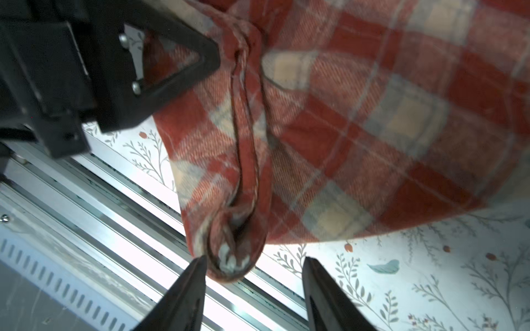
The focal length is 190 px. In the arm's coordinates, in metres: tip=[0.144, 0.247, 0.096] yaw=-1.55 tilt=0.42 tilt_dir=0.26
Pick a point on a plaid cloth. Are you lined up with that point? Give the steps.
Plaid cloth: at (354, 128)
Going straight down, the gripper lands at: (268, 219)
Gap right in the image ≈ 0.069 m
Gap up in the image ≈ 0.076 m
Image right, in the arm's axes = (cos(yaw), sin(yaw)) = (cos(-1.55), sin(-1.55)) = (0.021, -1.000)
Image up, in the arm's axes = (-sin(yaw), cos(yaw)) = (1.000, 0.021)
Move = gap right × image right + gap up × image up = 0.069 × (0.021, -1.000) + 0.076 × (1.000, 0.021) = (0.077, -0.067) m
Target = tip + move = (0.144, 0.247) + (0.077, -0.067) = (0.221, 0.180) m
Distance to move = √(0.077² + (-0.067)²) = 0.102 m
Lined up (within 0.02 m)? 0.102 ≥ 0.02, so no
